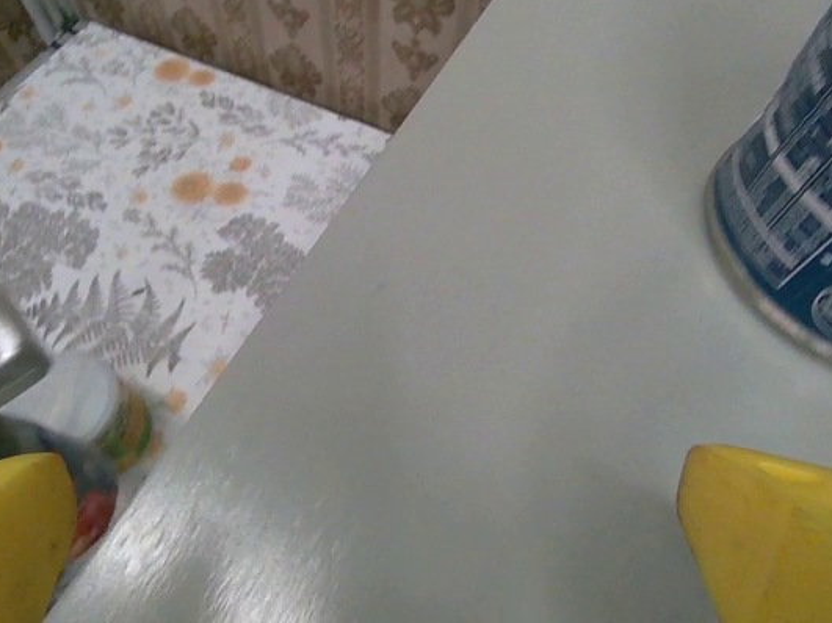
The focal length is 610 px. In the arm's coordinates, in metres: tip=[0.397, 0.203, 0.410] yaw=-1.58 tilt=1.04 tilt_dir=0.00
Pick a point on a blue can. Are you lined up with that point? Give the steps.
Blue can: pixel (806, 224)
Spot straight below the gripper: (379, 530)
Gap right in the image ≈ 0.095 m
Gap up in the image ≈ 0.054 m
Image right, in the arm's axes = (cos(yaw), sin(yaw)) = (cos(-1.58), sin(-1.58)) = (-0.009, -1.000)
Image up, in the arm's axes = (-sin(yaw), cos(yaw)) = (1.000, -0.009)
Move = gap right · image right + gap up · image up = 0.095 · (-0.009, -1.000) + 0.054 · (1.000, -0.009) = (0.053, -0.095) m
Target = tip + move = (0.397, 0.203) + (0.053, -0.095) = (0.450, 0.108) m
Length of the move = √(0.053² + (-0.095)²) = 0.109 m
Lined up (within 0.02 m)? 0.109 ≥ 0.02, so no
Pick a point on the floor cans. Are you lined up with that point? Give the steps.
Floor cans: pixel (101, 428)
Spot straight below the gripper: (379, 530)
Gap right in the image ≈ -0.187 m
Gap up in the image ≈ 0.108 m
Image right, in the arm's axes = (cos(yaw), sin(yaw)) = (cos(-1.58), sin(-1.58)) = (-0.009, -1.000)
Image up, in the arm's axes = (-sin(yaw), cos(yaw)) = (1.000, -0.009)
Move = gap right · image right + gap up · image up = -0.187 · (-0.009, -1.000) + 0.108 · (1.000, -0.009) = (0.110, 0.186) m
Target = tip + move = (0.397, 0.203) + (0.110, 0.186) = (0.507, 0.389) m
Length of the move = √(0.110² + 0.186²) = 0.216 m
Lined up (within 0.02 m)? 0.216 ≥ 0.02, so no
